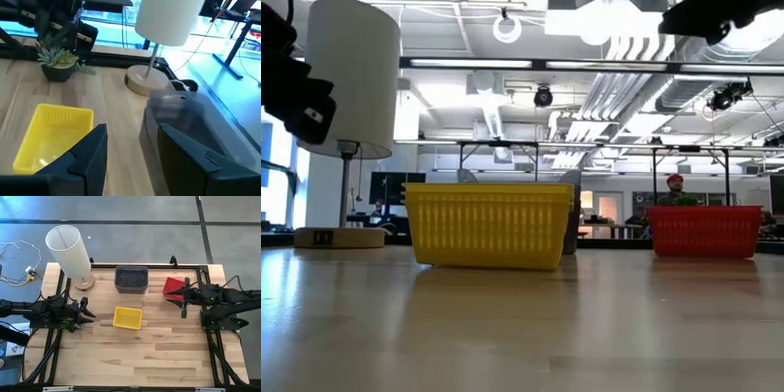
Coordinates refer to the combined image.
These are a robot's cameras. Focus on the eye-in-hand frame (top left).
1. How far is the yellow basket at (54, 138) from the fingertips, broken down into sideways, up-down and forward-back? A rough figure will do. Spell it out.
left fourteen centimetres, then down eighteen centimetres, then forward twenty-nine centimetres
2. How far ahead along the tool axis is the grey basket at (195, 128) from the TCP? A rough figure will do. Spell it out.
thirty-two centimetres
3. Looking at the gripper, is the grey basket at (195, 128) off to its left or its right?
right
